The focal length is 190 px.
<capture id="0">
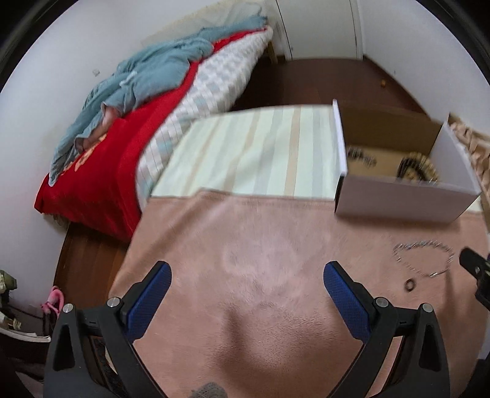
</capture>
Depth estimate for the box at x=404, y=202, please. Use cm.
13.6 cm.

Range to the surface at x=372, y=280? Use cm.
14.6 cm.

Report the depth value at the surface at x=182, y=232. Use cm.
23.3 cm.

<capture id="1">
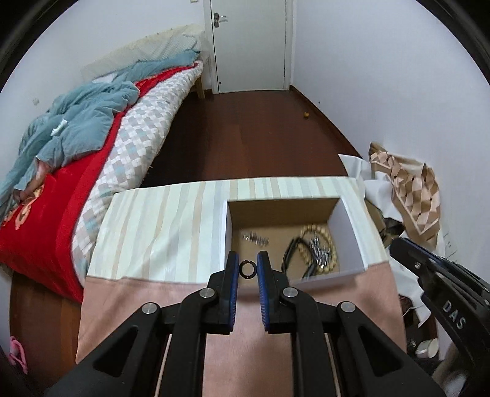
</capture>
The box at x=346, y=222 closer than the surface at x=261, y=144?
Yes.

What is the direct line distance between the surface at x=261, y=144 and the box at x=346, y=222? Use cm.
107.3 cm.

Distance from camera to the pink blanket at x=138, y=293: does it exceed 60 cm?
No.

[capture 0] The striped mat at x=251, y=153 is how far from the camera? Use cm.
26.4 cm.

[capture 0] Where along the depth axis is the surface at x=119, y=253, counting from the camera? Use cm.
84.8 cm.

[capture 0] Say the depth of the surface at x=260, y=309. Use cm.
16.6 cm.

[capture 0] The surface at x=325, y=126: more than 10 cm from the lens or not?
Yes.

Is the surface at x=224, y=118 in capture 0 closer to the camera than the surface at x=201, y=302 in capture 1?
No.

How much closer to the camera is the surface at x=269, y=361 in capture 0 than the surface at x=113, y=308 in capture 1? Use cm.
7.9 cm.

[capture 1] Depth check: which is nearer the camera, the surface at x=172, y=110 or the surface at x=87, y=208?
The surface at x=87, y=208.

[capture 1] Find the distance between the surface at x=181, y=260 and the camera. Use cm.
27.9 cm.

